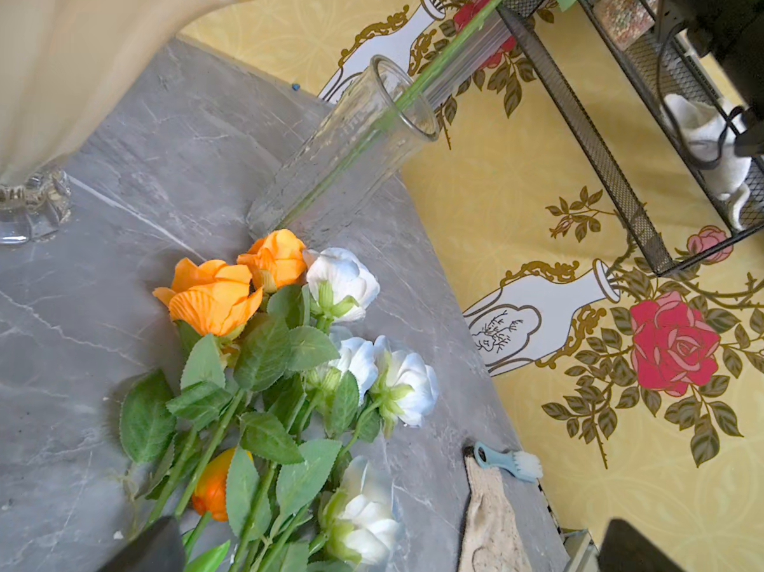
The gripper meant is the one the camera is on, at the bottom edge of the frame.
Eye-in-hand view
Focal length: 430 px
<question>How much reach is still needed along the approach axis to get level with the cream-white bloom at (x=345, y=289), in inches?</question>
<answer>11.0 in from the fingertips.</answer>
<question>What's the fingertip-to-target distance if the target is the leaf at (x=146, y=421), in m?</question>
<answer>0.237 m.</answer>
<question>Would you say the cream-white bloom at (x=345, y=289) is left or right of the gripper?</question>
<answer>Going by the photo, left.</answer>
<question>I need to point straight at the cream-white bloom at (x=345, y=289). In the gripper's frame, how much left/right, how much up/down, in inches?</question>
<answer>Shift 1.3 in left and 2.9 in down.</answer>
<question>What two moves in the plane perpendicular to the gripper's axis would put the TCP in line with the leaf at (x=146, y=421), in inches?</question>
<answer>Move the gripper 6.0 in left and 4.0 in down.</answer>
